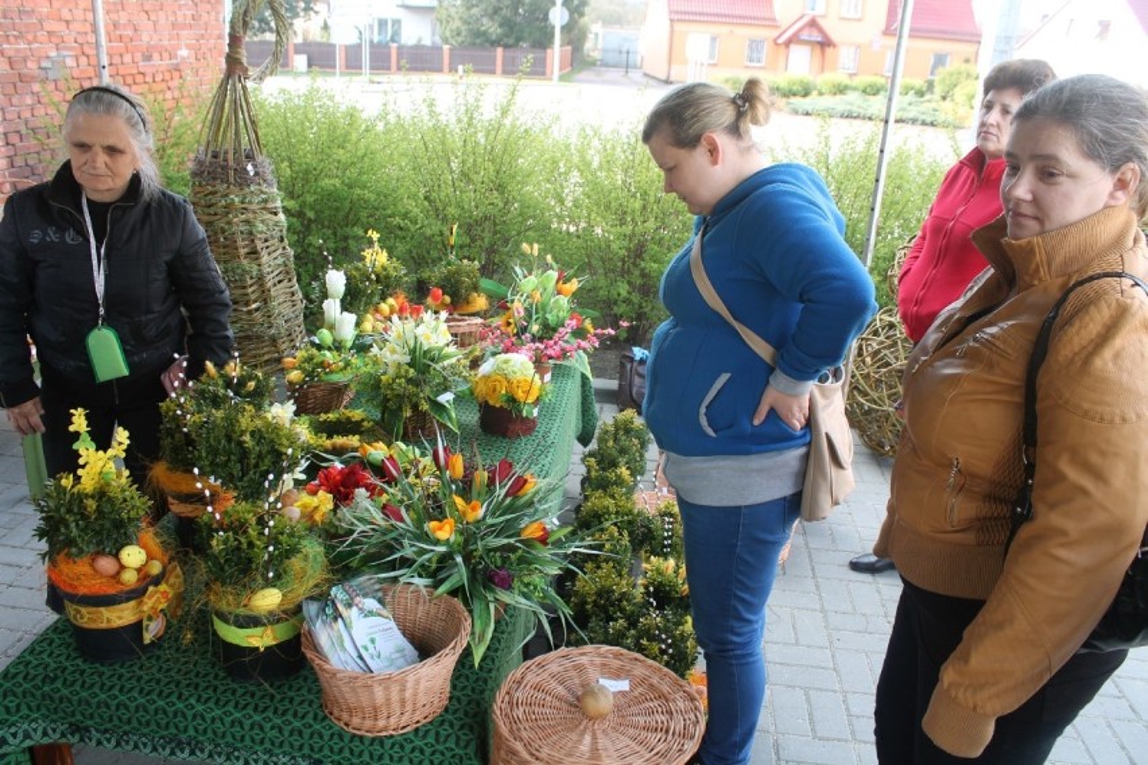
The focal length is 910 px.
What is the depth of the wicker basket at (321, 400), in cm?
289.6
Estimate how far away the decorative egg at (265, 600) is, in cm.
165.1
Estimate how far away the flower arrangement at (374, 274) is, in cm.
356.5
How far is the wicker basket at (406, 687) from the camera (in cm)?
162.8
